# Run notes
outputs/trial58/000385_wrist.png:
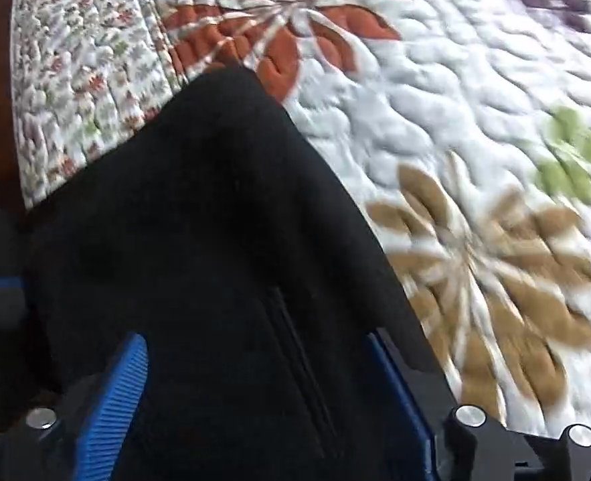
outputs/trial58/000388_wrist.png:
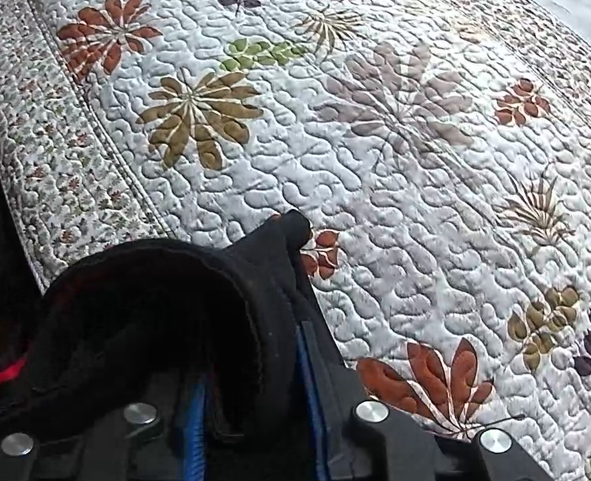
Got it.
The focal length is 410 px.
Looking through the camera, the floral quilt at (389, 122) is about 0.419 m away.
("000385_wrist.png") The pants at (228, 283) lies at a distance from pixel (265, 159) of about 0.066 m.
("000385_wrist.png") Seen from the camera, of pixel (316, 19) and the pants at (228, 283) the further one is pixel (316, 19).
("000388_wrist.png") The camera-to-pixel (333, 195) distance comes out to 0.397 m.
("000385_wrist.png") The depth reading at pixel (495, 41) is 0.215 m.
